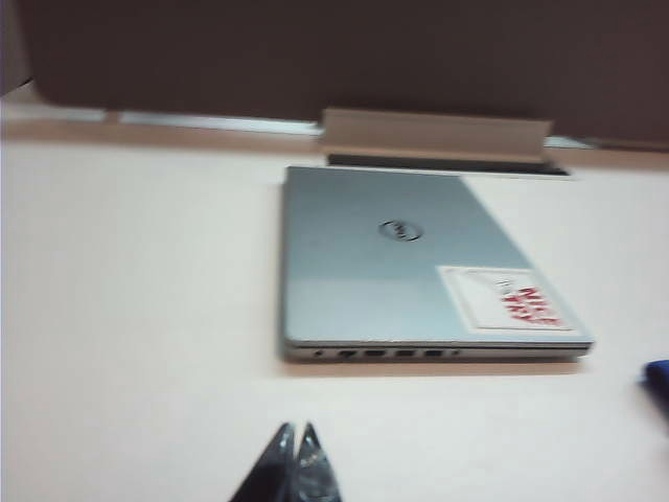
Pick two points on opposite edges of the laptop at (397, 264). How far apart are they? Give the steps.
Physical span ≈ 22.7 cm
Edges: (282, 264), (531, 264)
Apparent span = 531 - 282 = 249 px
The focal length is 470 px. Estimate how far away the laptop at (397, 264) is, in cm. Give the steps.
Depth = focal length · physical span / apparent span = 470 · 22.7 / 249 = 42.8 cm
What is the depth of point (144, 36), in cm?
66.0
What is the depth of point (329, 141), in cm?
74.5
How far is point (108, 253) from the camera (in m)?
0.423
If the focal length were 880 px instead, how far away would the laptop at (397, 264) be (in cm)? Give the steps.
Depth = focal length · physical span / apparent span = 880 · 22.7 / 249 = 80.2 cm
